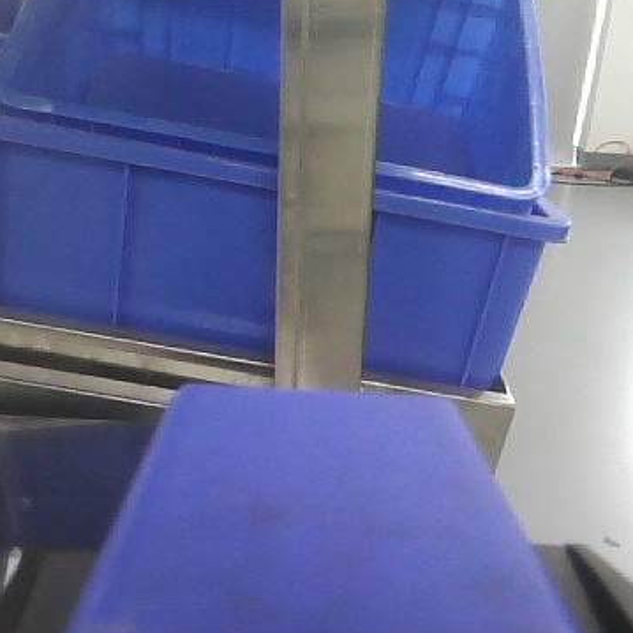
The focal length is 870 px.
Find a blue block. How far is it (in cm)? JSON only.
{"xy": [323, 628], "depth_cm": 7.2}
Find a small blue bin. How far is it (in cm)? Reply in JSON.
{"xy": [170, 55], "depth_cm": 91.0}
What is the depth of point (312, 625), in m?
0.07
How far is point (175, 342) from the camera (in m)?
0.68
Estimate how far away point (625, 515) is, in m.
1.81
